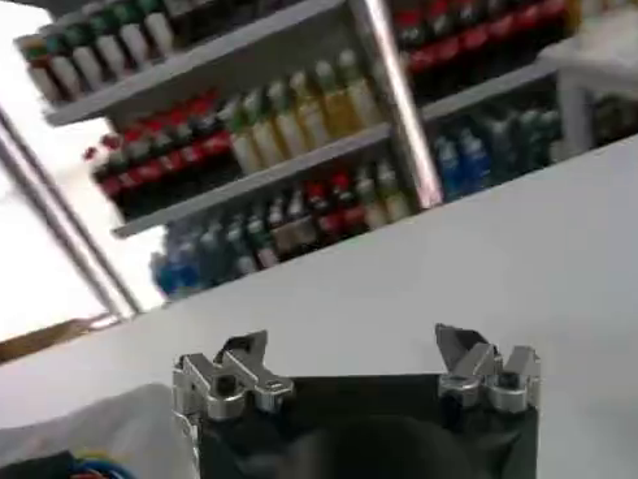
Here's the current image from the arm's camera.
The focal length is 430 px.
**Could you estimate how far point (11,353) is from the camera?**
229.8 centimetres

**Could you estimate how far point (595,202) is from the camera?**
38.8 centimetres

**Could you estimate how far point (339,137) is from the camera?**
123.2 centimetres

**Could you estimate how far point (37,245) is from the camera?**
216.9 centimetres

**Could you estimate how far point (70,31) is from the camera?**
117.4 centimetres

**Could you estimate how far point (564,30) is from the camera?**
110.3 centimetres

